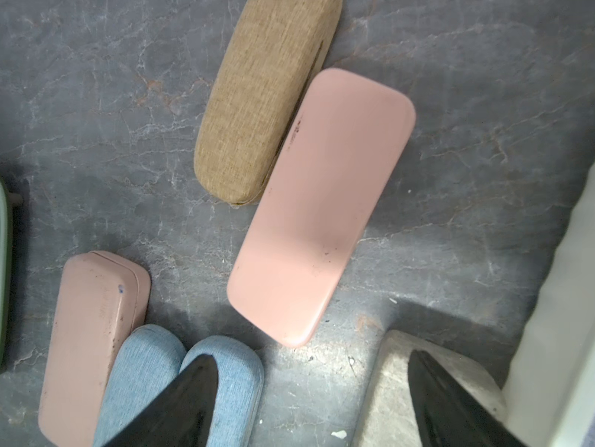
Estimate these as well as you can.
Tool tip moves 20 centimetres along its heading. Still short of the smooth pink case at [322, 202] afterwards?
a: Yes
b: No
b
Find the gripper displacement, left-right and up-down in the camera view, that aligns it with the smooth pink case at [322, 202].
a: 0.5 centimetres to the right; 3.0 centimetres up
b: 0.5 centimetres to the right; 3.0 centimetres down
a
